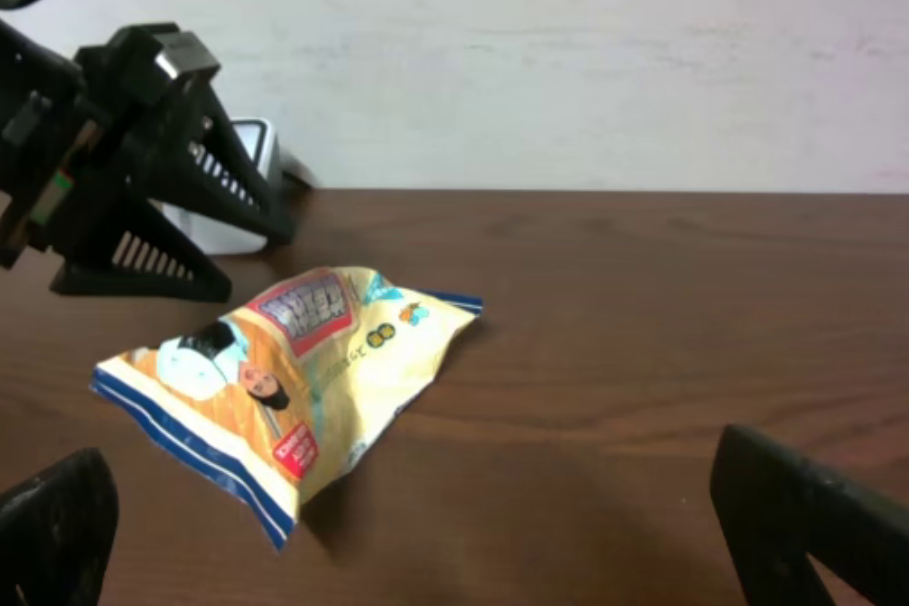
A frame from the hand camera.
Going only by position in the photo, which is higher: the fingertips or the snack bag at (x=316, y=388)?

The snack bag at (x=316, y=388).

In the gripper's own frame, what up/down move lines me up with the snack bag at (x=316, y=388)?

Down by 9.7 centimetres.

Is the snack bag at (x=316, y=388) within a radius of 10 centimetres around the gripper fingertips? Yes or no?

No.

